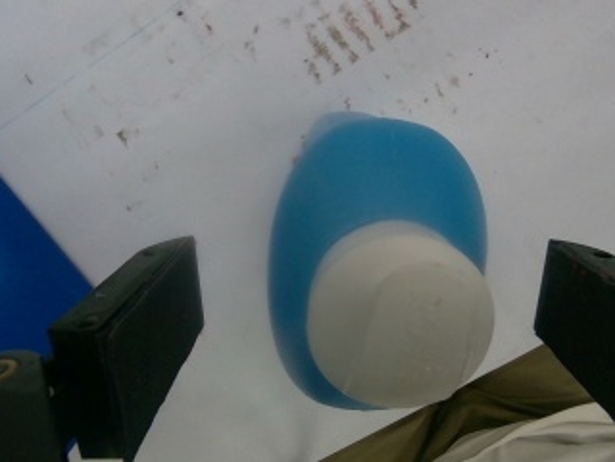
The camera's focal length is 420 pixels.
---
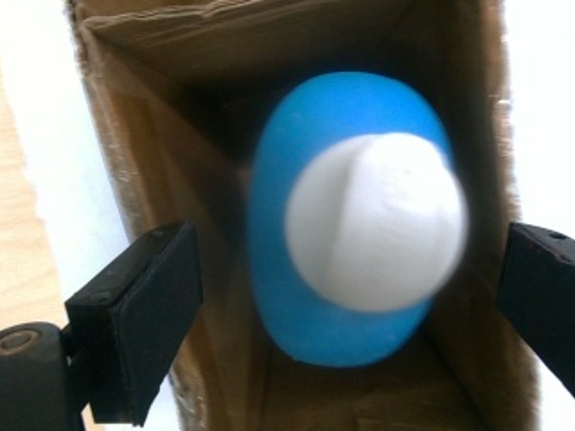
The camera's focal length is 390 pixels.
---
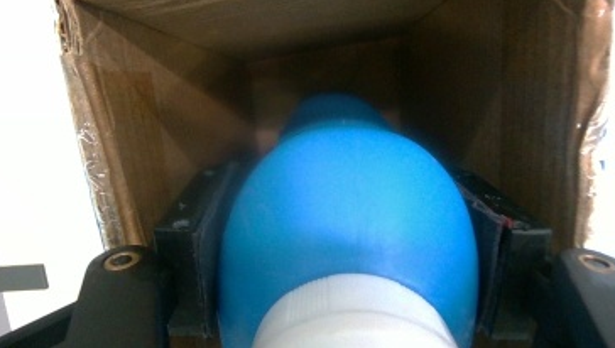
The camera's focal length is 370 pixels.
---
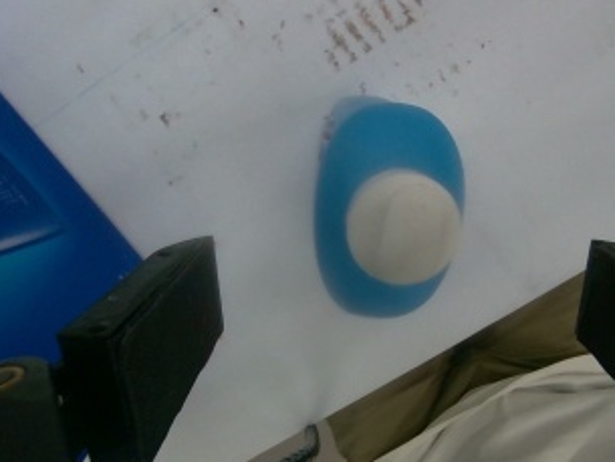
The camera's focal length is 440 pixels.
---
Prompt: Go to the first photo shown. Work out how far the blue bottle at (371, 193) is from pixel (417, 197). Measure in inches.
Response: Approximately 0.4 inches

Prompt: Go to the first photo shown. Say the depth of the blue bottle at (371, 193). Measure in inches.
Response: Approximately 3.3 inches

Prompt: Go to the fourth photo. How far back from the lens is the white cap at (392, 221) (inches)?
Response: Approximately 4.5 inches

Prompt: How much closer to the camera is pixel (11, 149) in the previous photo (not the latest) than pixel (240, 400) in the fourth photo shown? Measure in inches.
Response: 3.8 inches

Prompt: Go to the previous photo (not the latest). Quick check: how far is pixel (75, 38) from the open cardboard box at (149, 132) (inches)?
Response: Approximately 1.2 inches

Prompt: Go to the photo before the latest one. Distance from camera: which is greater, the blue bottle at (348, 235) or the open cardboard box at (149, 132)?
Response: The open cardboard box

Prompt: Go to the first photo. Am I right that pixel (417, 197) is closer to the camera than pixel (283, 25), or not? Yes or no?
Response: Yes

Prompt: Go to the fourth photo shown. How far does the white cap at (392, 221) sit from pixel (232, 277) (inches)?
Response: Approximately 9.1 inches

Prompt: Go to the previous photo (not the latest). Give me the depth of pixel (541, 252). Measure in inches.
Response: Approximately 2.8 inches

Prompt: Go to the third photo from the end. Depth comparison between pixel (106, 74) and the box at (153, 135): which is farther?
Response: The box at (153, 135)

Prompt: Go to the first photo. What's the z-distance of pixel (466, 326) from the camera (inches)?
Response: Approximately 2.4 inches

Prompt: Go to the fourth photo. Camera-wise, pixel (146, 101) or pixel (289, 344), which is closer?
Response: Pixel (146, 101)

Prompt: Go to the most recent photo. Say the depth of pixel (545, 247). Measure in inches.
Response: Approximately 12.7 inches

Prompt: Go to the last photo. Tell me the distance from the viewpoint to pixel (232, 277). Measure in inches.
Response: Approximately 13.0 inches

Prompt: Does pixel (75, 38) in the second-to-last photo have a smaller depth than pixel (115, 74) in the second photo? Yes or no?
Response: Yes

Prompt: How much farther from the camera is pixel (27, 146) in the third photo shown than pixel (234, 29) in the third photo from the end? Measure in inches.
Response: 5.4 inches

